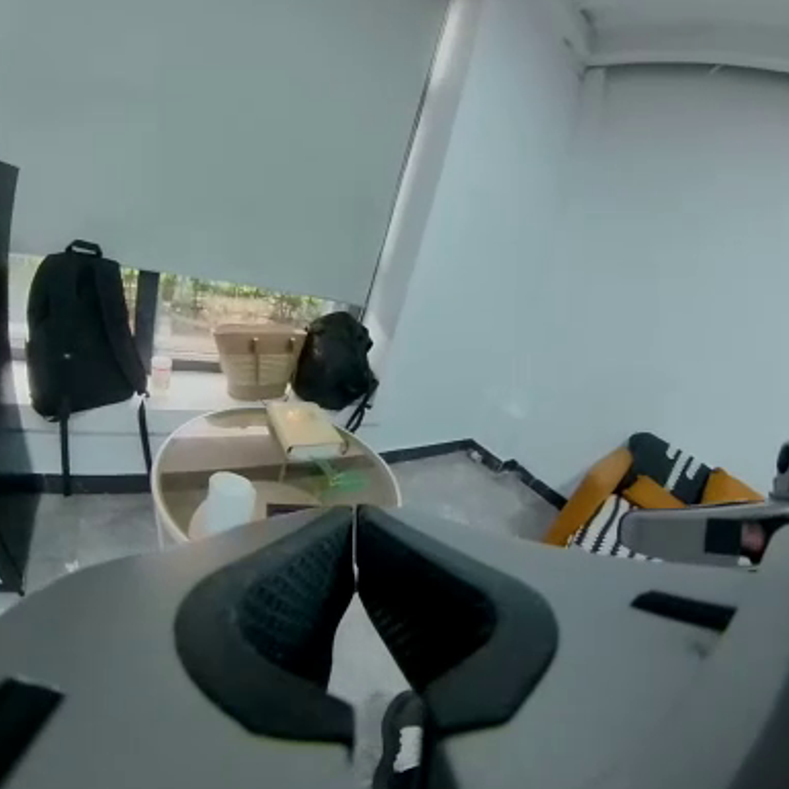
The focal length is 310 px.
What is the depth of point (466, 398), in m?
1.864
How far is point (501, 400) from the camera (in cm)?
200.1
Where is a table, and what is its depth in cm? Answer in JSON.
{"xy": [175, 451], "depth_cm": 72.3}
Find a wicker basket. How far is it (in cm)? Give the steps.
Location: (253, 357)
Edges: (220, 361), (296, 361)
Size in the image = 296 − 220 = 76 px
True size ≈ 29.5 cm
Distance from the camera = focal length × true size / size in the image = 310 × 29.5 / 76 = 120.3 cm
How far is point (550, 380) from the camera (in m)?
1.806
